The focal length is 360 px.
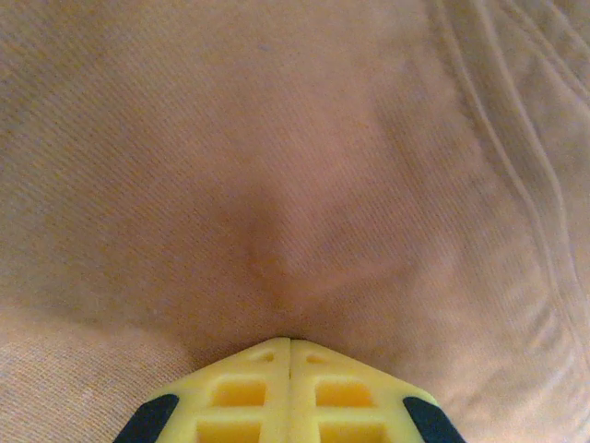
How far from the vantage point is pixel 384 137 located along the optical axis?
83 mm

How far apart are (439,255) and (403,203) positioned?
1.8 cm

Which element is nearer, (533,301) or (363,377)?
(363,377)

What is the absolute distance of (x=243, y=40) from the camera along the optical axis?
0.238ft

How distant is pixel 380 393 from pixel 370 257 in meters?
0.033

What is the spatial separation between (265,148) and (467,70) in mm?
51

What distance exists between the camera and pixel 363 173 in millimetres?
85

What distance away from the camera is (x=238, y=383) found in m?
0.073

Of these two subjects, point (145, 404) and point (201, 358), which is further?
point (201, 358)

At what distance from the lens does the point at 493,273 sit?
97mm

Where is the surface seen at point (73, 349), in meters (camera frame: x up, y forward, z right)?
(-0.030, 0.086, -0.052)

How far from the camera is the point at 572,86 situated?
92 mm

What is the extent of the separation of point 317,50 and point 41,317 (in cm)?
8.5

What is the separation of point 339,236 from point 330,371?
3.0cm

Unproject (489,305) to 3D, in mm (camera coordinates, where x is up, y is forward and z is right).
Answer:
(-22, 100, 56)

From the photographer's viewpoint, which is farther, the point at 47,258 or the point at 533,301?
the point at 533,301

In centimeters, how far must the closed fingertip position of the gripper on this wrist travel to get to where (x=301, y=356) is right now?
1.4

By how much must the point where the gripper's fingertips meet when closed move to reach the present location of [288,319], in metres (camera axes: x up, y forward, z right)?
(0.010, -0.002, -0.001)

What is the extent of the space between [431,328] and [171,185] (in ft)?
0.255

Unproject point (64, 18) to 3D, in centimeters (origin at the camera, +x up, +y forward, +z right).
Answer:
(3.7, 6.5, -4.0)

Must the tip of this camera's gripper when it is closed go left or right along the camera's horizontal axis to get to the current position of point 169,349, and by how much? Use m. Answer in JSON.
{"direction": "left", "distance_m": 0.031}

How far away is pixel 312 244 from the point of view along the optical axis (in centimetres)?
8.6

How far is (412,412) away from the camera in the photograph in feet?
0.198

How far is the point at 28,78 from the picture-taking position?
0.066m
